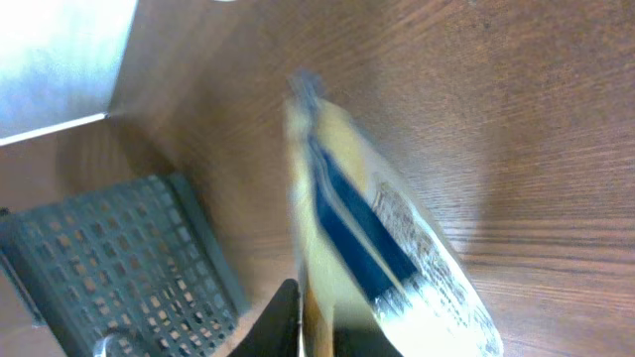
Prompt: am i right that the spot at <483, 179> is further from camera than the spot at <217, 156>
True or false?
Response: False.

Prompt: The spot at <257, 114> — depth? (Unit: cm)
Response: ~36.4 cm.

Prompt: Depth to the spot at <249, 228>, please. (Unit: cm)
Response: ~50.4 cm.

Prompt: I want to know how far the spot at <472, 115> is from the camera. (Unit: cm)
Response: ~20.0 cm.

Prompt: How far is the spot at <232, 76> from where the picture was taken? (Unit: cm)
Response: ~36.9 cm.

Prompt: the spot at <232, 324> further than 30 cm from cam
True or false?
Response: True.

